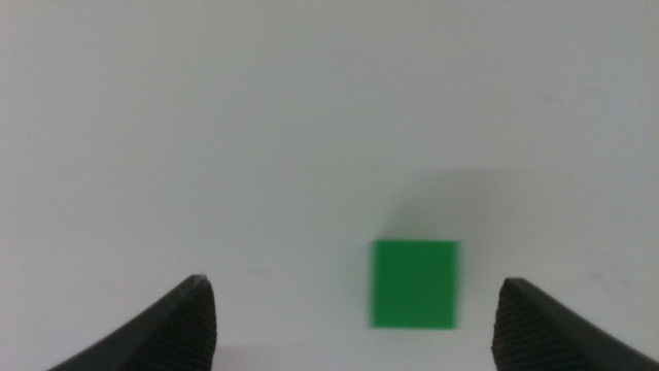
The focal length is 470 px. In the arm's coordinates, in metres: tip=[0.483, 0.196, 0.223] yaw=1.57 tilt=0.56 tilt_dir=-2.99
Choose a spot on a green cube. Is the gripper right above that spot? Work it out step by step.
Green cube: pixel (414, 283)
Spot straight below the gripper: (369, 289)
Gap right in the image ≈ 0.027 m
Gap up in the image ≈ 0.004 m
Image right, in the arm's axes = (cos(yaw), sin(yaw)) = (cos(1.57), sin(1.57)) = (0.001, 1.000)
Image up, in the arm's axes = (-sin(yaw), cos(yaw)) = (-1.000, 0.001)
Move = gap right × image right + gap up × image up = 0.027 × (0.001, 1.000) + 0.004 × (-1.000, 0.001) = (-0.004, 0.027) m
Target = tip + move = (0.483, 0.196) + (-0.004, 0.027) = (0.479, 0.223) m
Distance to move = √((-0.004)² + 0.027²) = 0.027 m
Lined up (within 0.02 m)? 0.027 ≥ 0.02, so no
